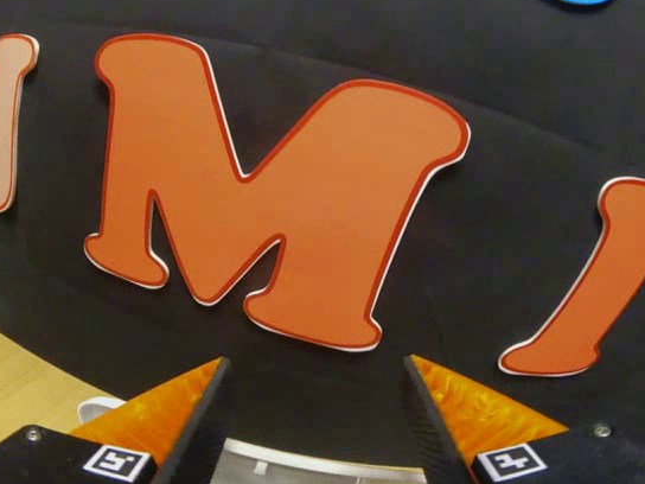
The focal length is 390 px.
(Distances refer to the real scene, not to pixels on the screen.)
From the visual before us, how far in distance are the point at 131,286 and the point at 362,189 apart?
0.301 metres

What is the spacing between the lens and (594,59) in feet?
0.764

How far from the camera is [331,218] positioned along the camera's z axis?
12.89 inches

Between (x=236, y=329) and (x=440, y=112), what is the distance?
1.063 feet

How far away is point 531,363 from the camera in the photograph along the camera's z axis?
37.7 cm

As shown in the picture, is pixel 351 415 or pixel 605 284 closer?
pixel 605 284

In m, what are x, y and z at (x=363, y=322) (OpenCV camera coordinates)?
(0.041, 0.092, 0.374)

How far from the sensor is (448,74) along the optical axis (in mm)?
263

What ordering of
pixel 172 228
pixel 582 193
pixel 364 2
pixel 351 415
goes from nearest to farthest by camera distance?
pixel 364 2 < pixel 582 193 < pixel 172 228 < pixel 351 415

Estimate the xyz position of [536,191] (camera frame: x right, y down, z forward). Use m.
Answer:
(0.187, -0.045, 0.292)

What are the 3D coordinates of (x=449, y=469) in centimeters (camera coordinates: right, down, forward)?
(3.3, 6.8, 7.8)

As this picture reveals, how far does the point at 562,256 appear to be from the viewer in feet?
1.032

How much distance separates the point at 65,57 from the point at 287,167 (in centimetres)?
29.5

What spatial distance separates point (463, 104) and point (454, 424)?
264mm

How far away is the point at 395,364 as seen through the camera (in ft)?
1.315

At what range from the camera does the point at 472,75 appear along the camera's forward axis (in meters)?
0.260

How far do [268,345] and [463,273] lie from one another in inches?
8.93

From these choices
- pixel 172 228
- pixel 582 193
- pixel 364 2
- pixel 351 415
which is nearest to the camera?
pixel 364 2

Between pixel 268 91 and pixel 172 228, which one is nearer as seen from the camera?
pixel 268 91

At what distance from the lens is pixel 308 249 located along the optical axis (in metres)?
0.345

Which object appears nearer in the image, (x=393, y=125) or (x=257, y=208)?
(x=393, y=125)

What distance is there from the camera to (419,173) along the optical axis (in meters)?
0.298

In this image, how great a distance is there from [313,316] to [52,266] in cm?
36.6
